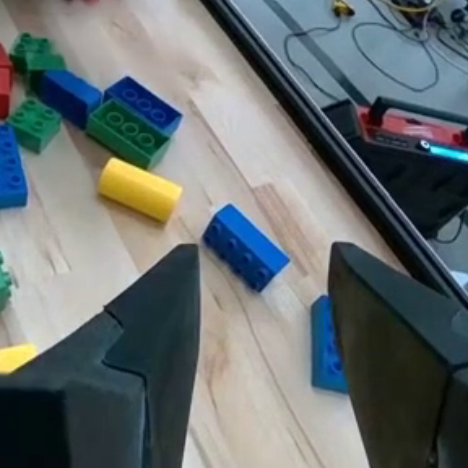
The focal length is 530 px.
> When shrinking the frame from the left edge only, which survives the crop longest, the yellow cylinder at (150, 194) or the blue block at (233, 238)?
The blue block.
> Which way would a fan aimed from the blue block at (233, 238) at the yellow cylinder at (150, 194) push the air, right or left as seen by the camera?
Left.
